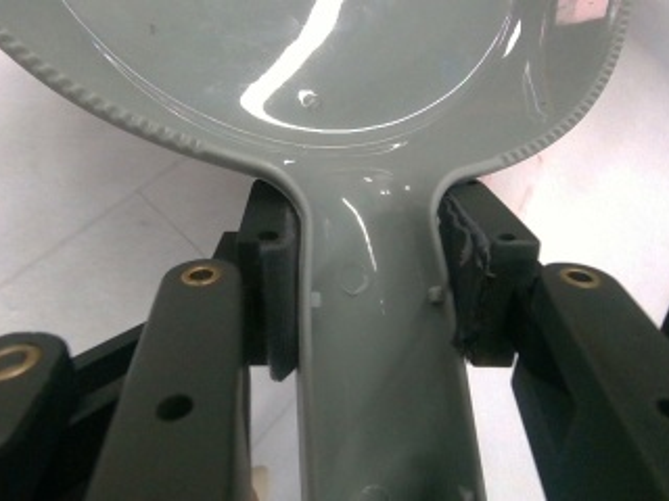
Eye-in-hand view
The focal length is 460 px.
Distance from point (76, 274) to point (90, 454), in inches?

4.0 in.

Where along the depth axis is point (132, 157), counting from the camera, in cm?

17.1 cm.

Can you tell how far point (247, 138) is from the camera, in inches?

4.2 in.

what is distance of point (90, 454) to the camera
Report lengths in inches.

2.5 in.

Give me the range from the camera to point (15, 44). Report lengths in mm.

79 mm.

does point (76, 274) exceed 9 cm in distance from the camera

Yes.

